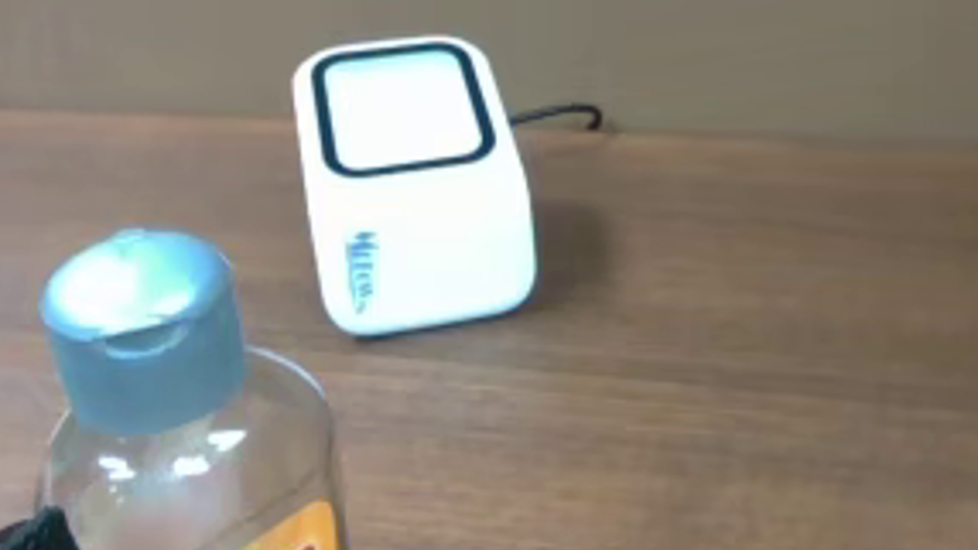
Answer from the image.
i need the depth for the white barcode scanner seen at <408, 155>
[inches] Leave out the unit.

18.3

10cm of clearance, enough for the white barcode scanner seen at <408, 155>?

Yes.

